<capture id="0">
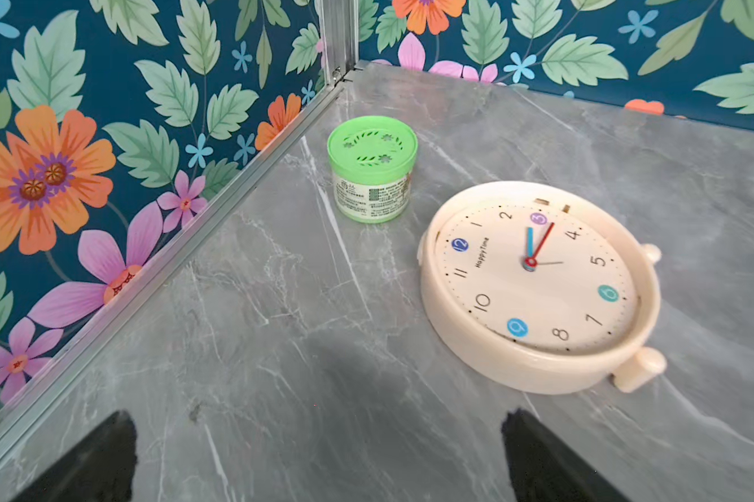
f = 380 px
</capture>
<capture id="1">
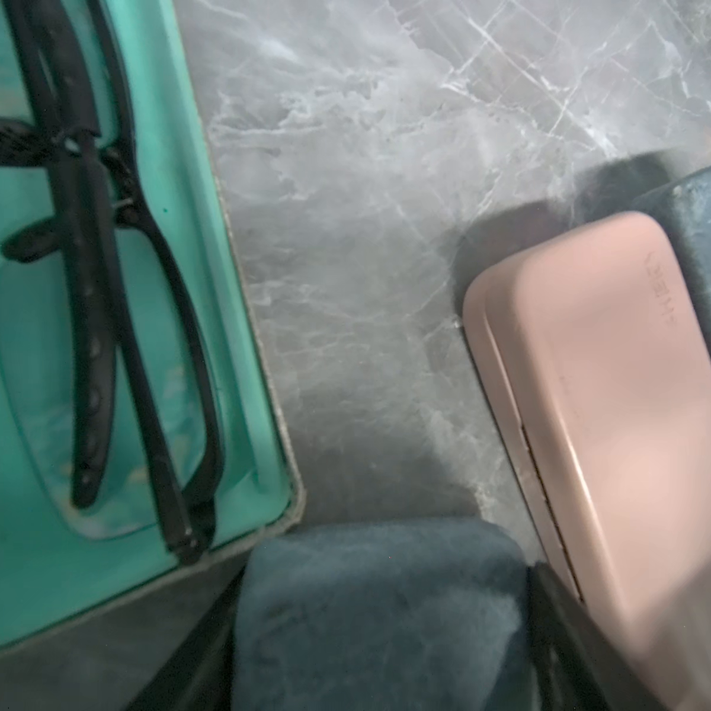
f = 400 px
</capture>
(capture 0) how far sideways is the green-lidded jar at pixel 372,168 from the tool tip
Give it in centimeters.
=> 3.2 to the right
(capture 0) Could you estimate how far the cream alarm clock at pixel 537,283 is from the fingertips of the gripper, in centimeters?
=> 17.7
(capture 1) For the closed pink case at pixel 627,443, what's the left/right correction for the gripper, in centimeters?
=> 6.3 to the right
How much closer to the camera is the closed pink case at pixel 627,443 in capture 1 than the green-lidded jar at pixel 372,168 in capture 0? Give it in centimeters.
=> 16.3
